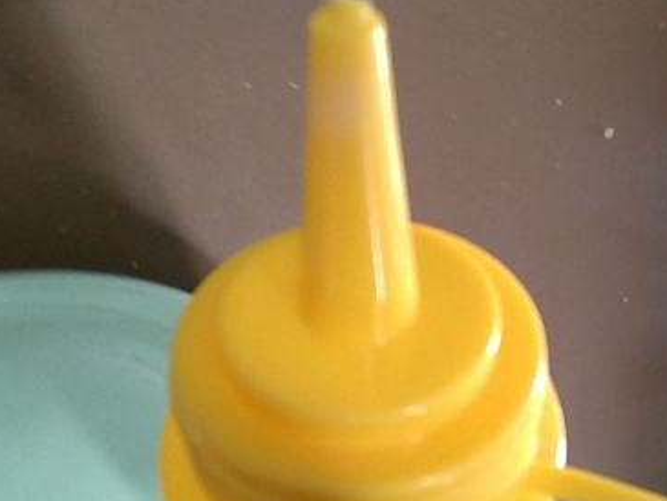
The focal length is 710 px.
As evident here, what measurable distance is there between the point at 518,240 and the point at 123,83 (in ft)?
0.580

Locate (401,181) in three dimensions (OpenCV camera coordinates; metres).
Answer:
(0.023, -0.023, 0.242)

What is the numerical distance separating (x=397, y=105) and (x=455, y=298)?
0.112m

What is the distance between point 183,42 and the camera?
0.210 metres

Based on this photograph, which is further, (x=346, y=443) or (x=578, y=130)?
(x=578, y=130)

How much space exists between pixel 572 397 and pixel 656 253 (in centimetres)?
9.7

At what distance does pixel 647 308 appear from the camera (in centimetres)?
38.5

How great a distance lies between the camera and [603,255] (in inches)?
13.48

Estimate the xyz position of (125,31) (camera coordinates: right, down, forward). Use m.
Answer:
(-0.054, -0.057, 0.202)

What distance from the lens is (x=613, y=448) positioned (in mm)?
453

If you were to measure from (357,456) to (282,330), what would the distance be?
0.030m

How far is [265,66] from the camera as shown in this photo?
0.732ft

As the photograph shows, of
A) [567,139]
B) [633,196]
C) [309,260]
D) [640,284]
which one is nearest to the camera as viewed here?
[309,260]

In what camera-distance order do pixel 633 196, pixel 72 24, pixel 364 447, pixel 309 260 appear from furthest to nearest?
pixel 633 196 → pixel 72 24 → pixel 309 260 → pixel 364 447

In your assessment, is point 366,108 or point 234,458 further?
point 366,108

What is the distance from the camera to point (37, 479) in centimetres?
25.3

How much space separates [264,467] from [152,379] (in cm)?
13.1

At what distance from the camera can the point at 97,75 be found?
0.204 metres

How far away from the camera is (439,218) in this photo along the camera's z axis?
283 mm

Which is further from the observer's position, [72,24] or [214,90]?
[214,90]

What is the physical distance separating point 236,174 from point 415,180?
0.070 m

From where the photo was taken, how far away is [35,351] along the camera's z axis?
226mm

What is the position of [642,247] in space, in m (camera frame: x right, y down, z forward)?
(0.162, -0.002, 0.355)
